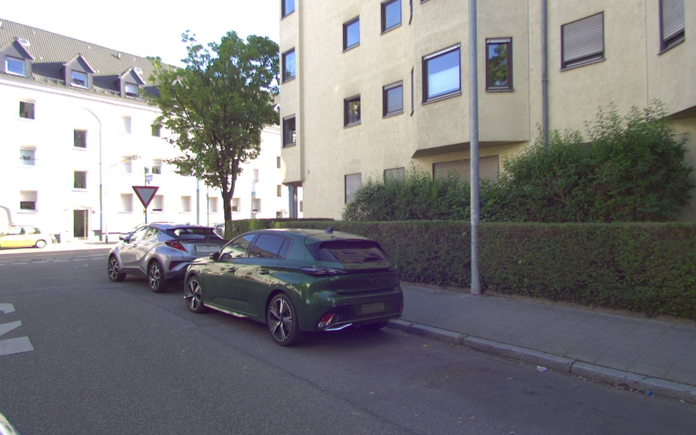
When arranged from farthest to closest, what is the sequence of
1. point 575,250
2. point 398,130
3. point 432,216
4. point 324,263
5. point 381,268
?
point 398,130, point 432,216, point 575,250, point 381,268, point 324,263

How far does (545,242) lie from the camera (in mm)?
6998

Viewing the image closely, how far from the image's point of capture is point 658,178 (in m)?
6.89

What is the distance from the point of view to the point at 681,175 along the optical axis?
23.6 ft

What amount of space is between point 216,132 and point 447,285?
44.7ft

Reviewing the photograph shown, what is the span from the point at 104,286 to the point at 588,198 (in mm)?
10675

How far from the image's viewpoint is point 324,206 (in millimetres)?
16086

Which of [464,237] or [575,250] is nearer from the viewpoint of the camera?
[575,250]

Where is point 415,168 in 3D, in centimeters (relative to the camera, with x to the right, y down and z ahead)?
(165, -119, 1041)

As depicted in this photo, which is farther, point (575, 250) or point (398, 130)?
point (398, 130)

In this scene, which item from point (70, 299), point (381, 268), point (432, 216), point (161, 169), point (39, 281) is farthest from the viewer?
point (161, 169)

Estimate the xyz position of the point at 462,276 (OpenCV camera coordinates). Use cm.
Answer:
(221, 111, 826)

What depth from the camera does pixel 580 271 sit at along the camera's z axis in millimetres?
6557

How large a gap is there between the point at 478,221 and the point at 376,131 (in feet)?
19.7

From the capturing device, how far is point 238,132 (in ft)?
58.6

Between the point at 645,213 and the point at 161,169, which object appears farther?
the point at 161,169

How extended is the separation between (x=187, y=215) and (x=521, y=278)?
33.9 m

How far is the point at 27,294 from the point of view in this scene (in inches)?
347

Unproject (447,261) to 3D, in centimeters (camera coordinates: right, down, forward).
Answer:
(205, 89, 876)

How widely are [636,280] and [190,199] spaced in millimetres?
35731

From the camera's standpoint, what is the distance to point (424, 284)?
8899 mm

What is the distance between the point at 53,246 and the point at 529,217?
31.5m

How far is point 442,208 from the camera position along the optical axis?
31.9 ft
